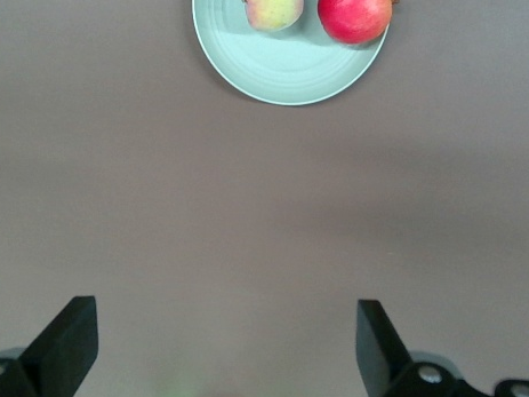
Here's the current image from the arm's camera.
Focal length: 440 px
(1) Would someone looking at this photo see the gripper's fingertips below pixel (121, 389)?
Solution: no
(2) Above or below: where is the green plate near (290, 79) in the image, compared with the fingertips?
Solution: above
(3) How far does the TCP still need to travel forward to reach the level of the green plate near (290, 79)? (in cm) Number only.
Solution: 38.5
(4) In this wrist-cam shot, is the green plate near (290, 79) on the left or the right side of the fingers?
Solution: right
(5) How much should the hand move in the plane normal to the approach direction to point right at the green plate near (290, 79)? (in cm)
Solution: 5.2 right, 9.9 up
